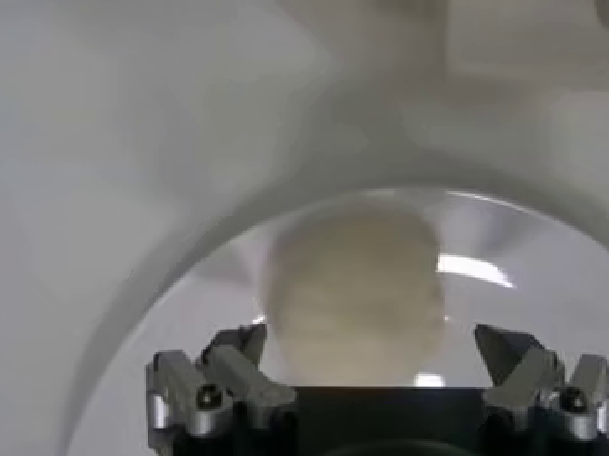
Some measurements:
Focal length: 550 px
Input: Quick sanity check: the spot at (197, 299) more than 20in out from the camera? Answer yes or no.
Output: no
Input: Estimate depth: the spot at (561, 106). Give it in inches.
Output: ~11.1in
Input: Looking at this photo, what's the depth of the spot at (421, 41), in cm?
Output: ~28.3cm
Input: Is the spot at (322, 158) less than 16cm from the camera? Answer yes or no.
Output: no
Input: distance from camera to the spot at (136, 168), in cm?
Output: ~27.6cm
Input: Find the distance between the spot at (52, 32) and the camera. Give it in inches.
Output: ~11.1in
